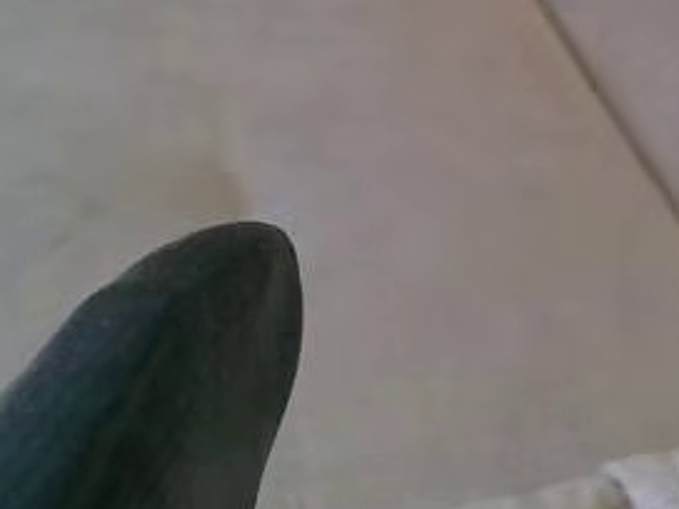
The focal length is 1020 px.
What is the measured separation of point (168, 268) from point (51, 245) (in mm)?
580

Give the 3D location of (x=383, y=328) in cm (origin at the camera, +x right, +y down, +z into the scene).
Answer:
(2.6, 4.2, 59.7)

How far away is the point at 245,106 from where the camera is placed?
75.6 cm

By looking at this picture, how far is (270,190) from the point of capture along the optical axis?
68.5 centimetres

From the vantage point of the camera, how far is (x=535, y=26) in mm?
841

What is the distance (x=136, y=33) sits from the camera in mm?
825

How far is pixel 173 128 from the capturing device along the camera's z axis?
0.738 meters

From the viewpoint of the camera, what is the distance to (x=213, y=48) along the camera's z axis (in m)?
0.808

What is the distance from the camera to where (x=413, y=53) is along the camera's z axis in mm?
807

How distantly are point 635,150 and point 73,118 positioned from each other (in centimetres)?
40.9

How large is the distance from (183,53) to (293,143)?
0.141 metres

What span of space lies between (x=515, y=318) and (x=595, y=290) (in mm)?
61

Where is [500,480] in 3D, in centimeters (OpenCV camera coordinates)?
(8.3, 11.5, 53.0)

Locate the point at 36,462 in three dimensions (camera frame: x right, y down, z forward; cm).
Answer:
(-1.8, 1.2, 6.7)

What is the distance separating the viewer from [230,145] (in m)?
0.723

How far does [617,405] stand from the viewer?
22.29 inches

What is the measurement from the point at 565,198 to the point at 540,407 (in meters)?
0.189

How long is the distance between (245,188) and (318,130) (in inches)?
3.17
